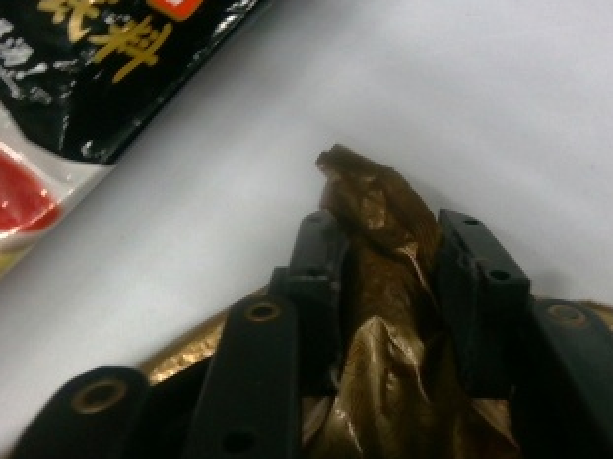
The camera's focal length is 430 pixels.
Q1. More than 7 cm between the camera and the spot at pixel (326, 194)? Answer yes or no.
A1. yes

Q2. When you look at this photo, can you tell me which of the two, the crumpled gold foil @ (377, 215) or the spot at pixel (434, 190), is positioned farther away from the camera that took it?
A2. the spot at pixel (434, 190)

Q3. Depth to the spot at pixel (529, 203), please. (in centimetres)
A3. approximately 11.2 cm

Q4. Is the spot at pixel (105, 255) at less than 20 cm from the camera? Answer yes or no.
A4. yes

